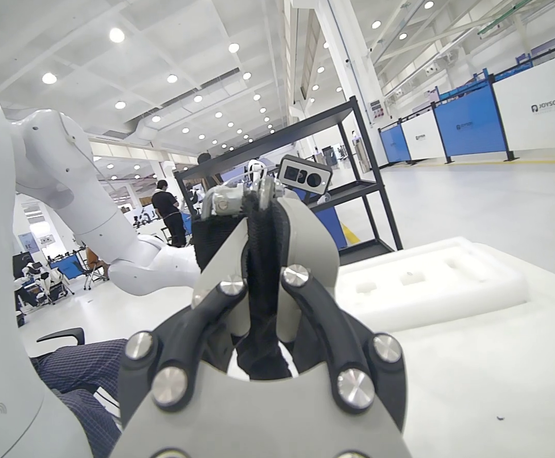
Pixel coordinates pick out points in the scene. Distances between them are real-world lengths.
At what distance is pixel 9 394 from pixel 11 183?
0.763ft

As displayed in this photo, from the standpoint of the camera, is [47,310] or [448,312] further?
[47,310]

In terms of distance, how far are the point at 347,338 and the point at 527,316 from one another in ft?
1.464

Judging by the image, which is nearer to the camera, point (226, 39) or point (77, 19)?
point (77, 19)

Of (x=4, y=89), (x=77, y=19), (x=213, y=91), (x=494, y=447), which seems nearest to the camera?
(x=494, y=447)

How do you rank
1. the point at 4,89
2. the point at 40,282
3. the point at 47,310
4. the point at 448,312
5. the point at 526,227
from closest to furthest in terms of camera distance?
the point at 448,312 < the point at 526,227 < the point at 4,89 < the point at 47,310 < the point at 40,282

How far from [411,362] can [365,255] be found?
937mm

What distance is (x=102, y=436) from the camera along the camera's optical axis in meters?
0.680

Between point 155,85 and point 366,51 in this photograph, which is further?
point 155,85

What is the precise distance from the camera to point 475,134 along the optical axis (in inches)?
144.36

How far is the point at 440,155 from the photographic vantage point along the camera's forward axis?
14.860 feet

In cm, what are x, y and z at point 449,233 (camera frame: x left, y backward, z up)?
(-139.5, -202.2, -4.8)

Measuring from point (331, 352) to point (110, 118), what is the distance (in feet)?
23.988

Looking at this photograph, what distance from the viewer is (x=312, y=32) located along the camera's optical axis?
4811 mm

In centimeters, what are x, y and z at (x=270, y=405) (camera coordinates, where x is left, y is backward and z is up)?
(0.2, -5.8, -4.2)

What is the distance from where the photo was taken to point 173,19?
379.5 cm

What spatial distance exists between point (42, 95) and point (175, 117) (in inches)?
113.03

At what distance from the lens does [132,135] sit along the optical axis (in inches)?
245.12

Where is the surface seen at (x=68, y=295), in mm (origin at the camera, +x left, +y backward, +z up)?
(4300, -4770, -1381)

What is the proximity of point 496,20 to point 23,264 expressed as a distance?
10226mm

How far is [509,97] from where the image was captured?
2899 millimetres

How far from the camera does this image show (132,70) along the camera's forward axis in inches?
176.85

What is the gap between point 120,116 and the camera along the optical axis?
565.1 centimetres
